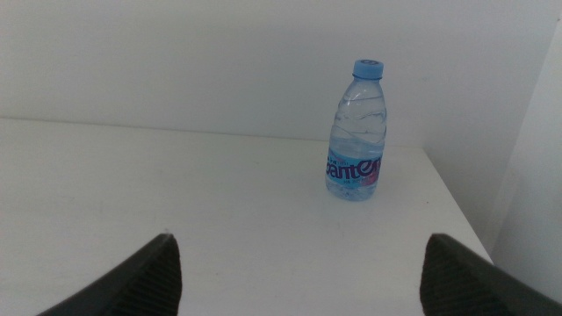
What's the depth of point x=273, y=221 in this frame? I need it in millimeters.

Around 446 millimeters.

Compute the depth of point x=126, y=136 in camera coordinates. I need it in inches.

About 23.4 inches from the camera.

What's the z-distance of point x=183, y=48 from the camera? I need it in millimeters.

It's about 599 millimeters away.

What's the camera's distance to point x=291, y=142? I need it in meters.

Estimated at 0.640 meters.

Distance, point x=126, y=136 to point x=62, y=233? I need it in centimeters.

Looks like 22.7 centimeters.

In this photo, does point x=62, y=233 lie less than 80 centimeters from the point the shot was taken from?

Yes

